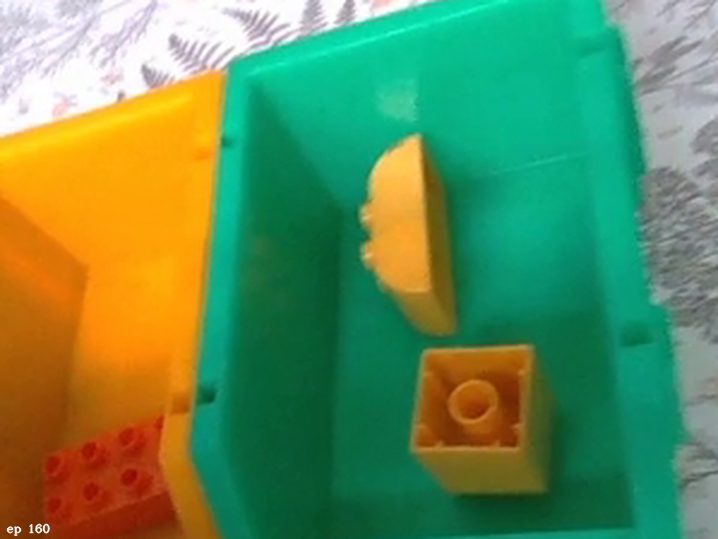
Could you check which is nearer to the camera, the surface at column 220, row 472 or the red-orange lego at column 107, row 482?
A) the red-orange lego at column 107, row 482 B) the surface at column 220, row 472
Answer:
B) the surface at column 220, row 472
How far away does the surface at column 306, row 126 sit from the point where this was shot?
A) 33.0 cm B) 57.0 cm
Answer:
A) 33.0 cm
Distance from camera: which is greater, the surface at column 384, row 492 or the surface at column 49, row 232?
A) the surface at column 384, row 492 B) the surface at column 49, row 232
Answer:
B) the surface at column 49, row 232
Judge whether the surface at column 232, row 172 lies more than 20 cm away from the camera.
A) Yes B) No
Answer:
A) Yes
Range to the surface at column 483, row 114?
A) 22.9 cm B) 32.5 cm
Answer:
B) 32.5 cm
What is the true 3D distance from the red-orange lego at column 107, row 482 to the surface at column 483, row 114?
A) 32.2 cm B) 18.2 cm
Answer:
B) 18.2 cm
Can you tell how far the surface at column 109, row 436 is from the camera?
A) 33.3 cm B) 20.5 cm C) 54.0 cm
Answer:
A) 33.3 cm
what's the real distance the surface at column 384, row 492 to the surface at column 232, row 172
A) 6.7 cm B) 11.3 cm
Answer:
B) 11.3 cm
